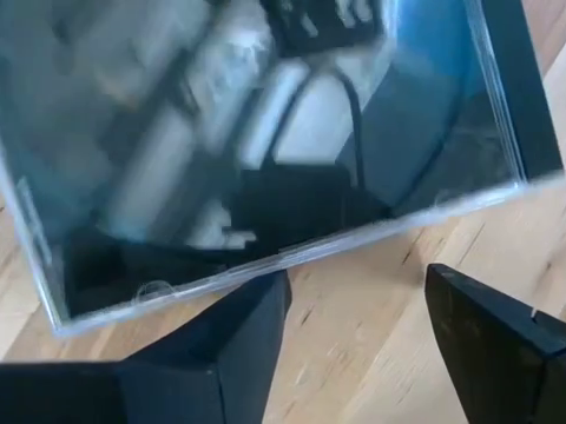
Seen from the camera, the case @ column 258, row 141 lies at a depth of 0.099m.
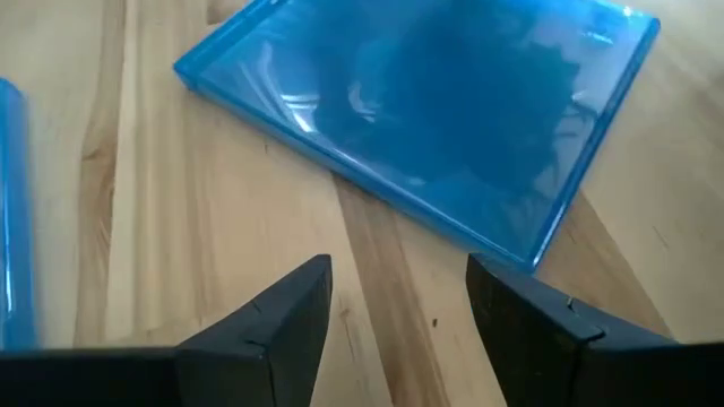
Seen from the camera, the blue case @ column 430, row 124 lies at a depth of 0.150m.
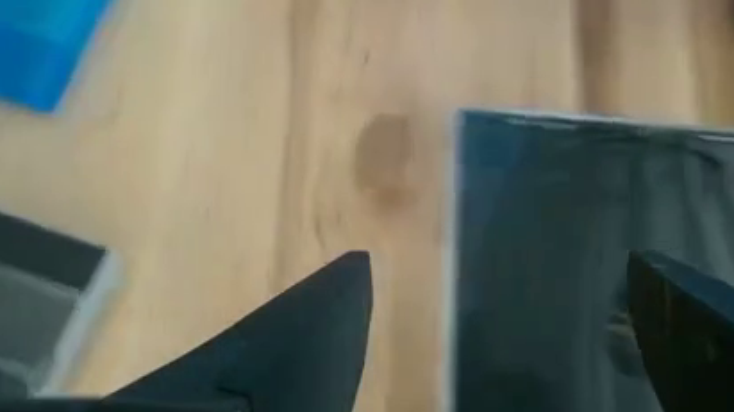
Seen from the camera, the plain dark jewel case @ column 549, row 279 lies at a depth of 0.168m.
